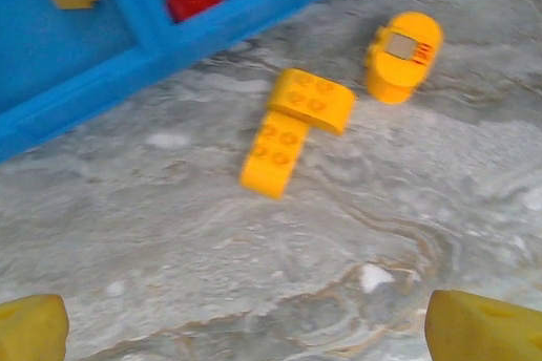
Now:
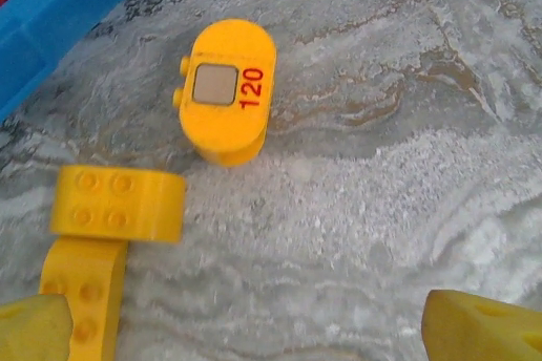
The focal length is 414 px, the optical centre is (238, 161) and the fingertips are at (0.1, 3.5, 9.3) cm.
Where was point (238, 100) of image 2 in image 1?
[412, 59]
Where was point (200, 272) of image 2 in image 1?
[350, 158]
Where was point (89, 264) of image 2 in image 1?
[292, 126]
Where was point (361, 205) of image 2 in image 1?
[463, 151]
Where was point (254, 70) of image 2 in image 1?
[427, 46]
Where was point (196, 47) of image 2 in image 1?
[393, 22]
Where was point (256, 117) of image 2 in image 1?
[420, 71]
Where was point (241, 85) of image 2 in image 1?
[416, 51]
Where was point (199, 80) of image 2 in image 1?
[390, 40]
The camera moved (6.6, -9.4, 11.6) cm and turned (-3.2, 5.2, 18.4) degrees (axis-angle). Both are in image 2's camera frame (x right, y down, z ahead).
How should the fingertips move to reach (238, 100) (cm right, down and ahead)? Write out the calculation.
Match in image 1: (412, 59)
Lens distortion: small
Corrected for the turn = (412, 59) rotated by (3.2, -5.2, -18.4) degrees = (329, -6)
Parallax in y = -6 − 100 = -106 px
Pixels from centre = -6 − 161 = -167 px
Depth = (focal length × move down − pixels from centre × move ahead) ÷ parallax = (414 × (-9.4) − (-167) × 11.6) ÷ (-106) = (-3891.6 − (-1937.2)) ÷ (-106) = -1954.4 ÷ (-106) = 18.4 cm
Right of the camera = (x − centre x) × depth ÷ focal length = (238 − 238) × 18.4 ÷ 414 = 0.0 cm
Down from the camera = (y − centre y) × depth ÷ focal length = (100 − 161) × 18.4 ÷ 414 = -2.7 cm
From the fingertips = (right, down, depth) − fingertips = (0.0, -2.7, 18.4) − (0.1, 3.5, 9.3) = (-0.1, -6.2, 9.1) cm
Between the fingers? no
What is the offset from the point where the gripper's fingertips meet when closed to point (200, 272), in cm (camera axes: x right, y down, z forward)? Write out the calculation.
Match in image 1: (350, 158)
Lens distortion: small
Corrected for the turn = (350, 158) rotated by (3.2, -5.2, -18.4) degrees = (301, 107)
Parallax in y = 107 − 272 = -165 px
Pixels from centre = 107 − 161 = -54 px
Depth = (focal length × move down − pixels from centre × move ahead) ÷ parallax = (414 × (-9.4) − (-54) × 11.6) ÷ (-165) = (-3891.6 − (-626.4)) ÷ (-165) = -3265.2 ÷ (-165) = 19.8 cm
Right of the camera = (x − centre x) × depth ÷ focal length = (200 − 238) × 19.8 ÷ 414 = -1.8 cm
Down from the camera = (y − centre y) × depth ÷ focal length = (272 − 161) × 19.8 ÷ 414 = 5.3 cm
From the fingertips = (right, down, depth) − fingertips = (-1.8, 5.3, 19.8) − (0.1, 3.5, 9.3) = (-1.9, 1.8, 10.5) cm
Between the fingers? no
